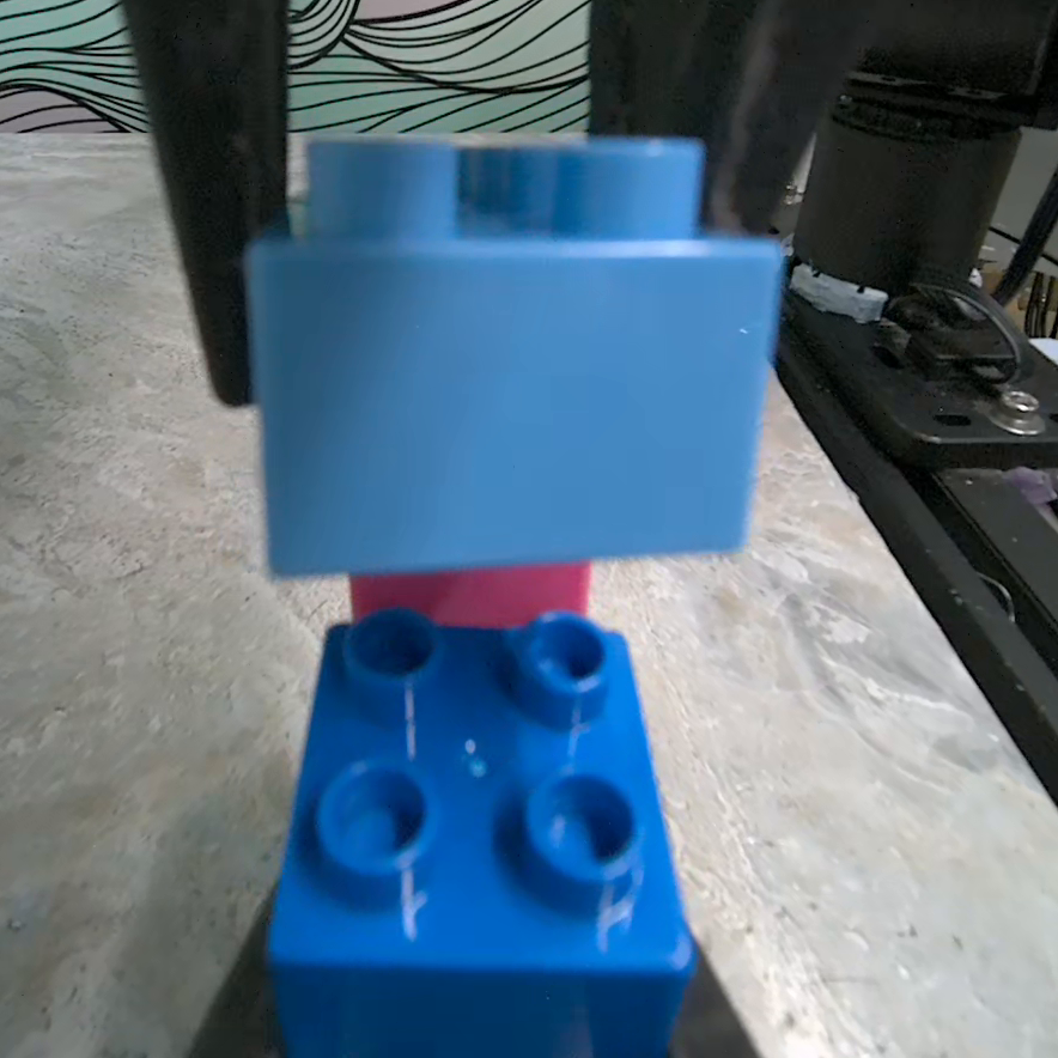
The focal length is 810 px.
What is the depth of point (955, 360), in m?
0.242
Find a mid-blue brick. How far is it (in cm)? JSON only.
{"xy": [493, 887], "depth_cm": 6.1}
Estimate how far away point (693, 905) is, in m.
0.130
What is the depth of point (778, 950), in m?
0.124
